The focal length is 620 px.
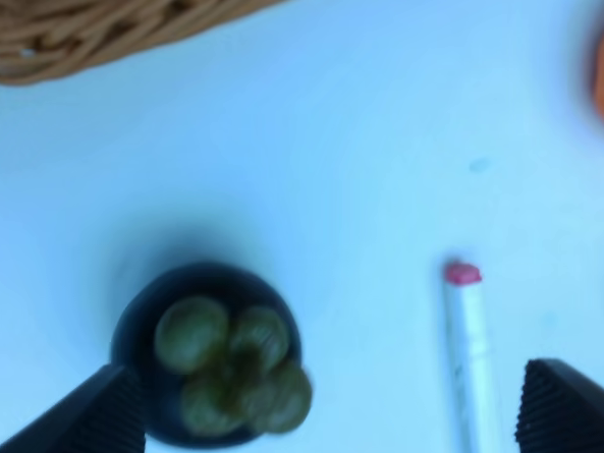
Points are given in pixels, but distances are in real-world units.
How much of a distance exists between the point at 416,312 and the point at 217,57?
13.3 centimetres

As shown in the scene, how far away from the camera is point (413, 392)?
10.79 inches

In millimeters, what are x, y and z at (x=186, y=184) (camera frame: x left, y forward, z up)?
(41, 219, 15)

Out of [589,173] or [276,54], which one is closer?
[276,54]

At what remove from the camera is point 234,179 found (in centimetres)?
22.5

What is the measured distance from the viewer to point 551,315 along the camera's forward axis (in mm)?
289

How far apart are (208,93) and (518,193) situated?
14.1cm

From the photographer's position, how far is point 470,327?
0.277 meters

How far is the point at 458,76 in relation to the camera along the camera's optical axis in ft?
0.807

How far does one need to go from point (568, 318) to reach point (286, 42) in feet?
0.612

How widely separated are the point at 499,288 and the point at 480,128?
73 millimetres

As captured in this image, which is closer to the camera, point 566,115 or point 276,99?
point 276,99

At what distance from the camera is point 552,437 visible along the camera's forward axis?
107mm

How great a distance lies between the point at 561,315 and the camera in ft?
0.956

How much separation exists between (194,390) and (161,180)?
0.239ft

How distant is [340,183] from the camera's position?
23.8 centimetres

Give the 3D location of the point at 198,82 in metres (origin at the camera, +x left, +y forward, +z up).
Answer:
(0.035, 0.212, 0.049)

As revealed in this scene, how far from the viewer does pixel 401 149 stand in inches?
9.63

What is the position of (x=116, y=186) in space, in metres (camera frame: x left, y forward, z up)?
(0.063, 0.212, 0.013)

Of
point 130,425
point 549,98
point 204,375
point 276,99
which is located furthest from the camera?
point 549,98

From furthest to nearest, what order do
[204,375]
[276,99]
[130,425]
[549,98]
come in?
[549,98] → [276,99] → [204,375] → [130,425]

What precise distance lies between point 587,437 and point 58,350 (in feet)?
0.591
